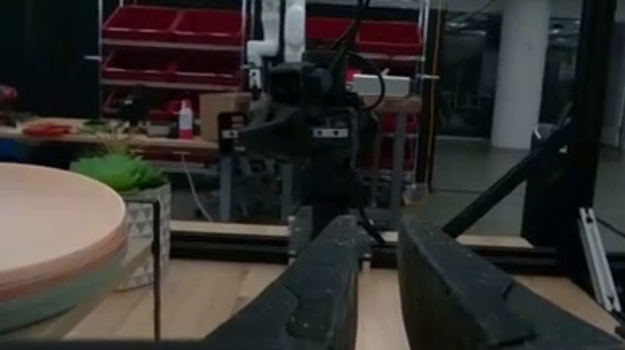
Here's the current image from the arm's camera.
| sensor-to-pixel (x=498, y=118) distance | 4.83 m. |
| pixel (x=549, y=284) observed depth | 0.73 m. |
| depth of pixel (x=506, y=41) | 4.75 m. |
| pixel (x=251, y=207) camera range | 3.44 m. |
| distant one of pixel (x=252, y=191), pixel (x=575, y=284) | Pixel (x=252, y=191). |
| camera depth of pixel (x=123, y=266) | 0.37 m. |
